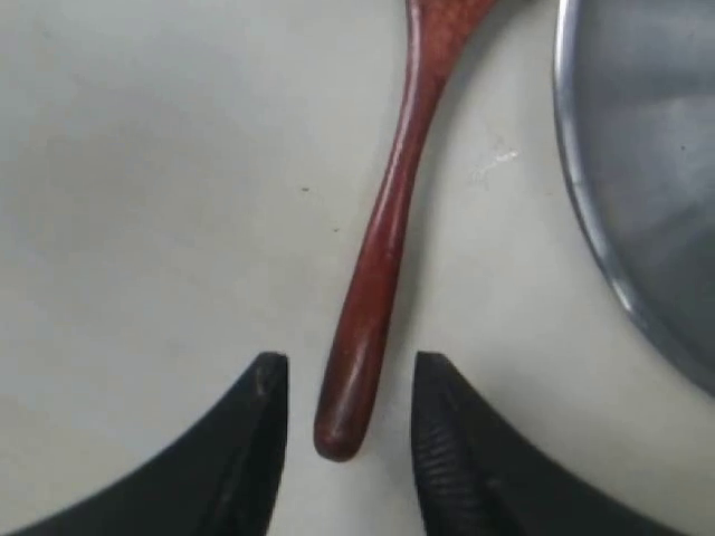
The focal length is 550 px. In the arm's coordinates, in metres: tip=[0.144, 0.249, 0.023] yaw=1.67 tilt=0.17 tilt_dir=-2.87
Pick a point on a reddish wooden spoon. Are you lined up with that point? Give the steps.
Reddish wooden spoon: at (382, 251)
Going straight down, the gripper lands at: (355, 350)
Offset right in the picture ≈ 0.007 m
Offset up in the picture ≈ 0.026 m
Picture right, in the arm's axes = (cos(yaw), sin(yaw)) = (cos(1.67), sin(1.67)) = (-0.099, 0.995)
Picture up, in the arm's axes = (-sin(yaw), cos(yaw)) = (-0.995, -0.099)
Move = offset right × picture right + offset up × picture up = 0.007 × (-0.099, 0.995) + 0.026 × (-0.995, -0.099) = (-0.027, 0.004) m
Target = tip + move = (0.144, 0.249) + (-0.027, 0.004) = (0.117, 0.253) m
Distance to move = √((-0.027)² + 0.004²) = 0.027 m
Lined up (within 0.02 m)? 0.027 ≥ 0.02, so no
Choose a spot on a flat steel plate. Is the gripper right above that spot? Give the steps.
Flat steel plate: at (654, 146)
Going straight down, the gripper lands at: (355, 350)
Offset right in the picture ≈ 0.075 m
Offset up in the picture ≈ 0.054 m
Picture right, in the arm's axes = (cos(yaw), sin(yaw)) = (cos(1.67), sin(1.67)) = (-0.099, 0.995)
Picture up, in the arm's axes = (-sin(yaw), cos(yaw)) = (-0.995, -0.099)
Move = offset right × picture right + offset up × picture up = 0.075 × (-0.099, 0.995) + 0.054 × (-0.995, -0.099) = (-0.061, 0.069) m
Target = tip + move = (0.144, 0.249) + (-0.061, 0.069) = (0.083, 0.318) m
Distance to move = √((-0.061)² + 0.069²) = 0.092 m
Lined up (within 0.02 m)? 0.092 ≥ 0.02, so no
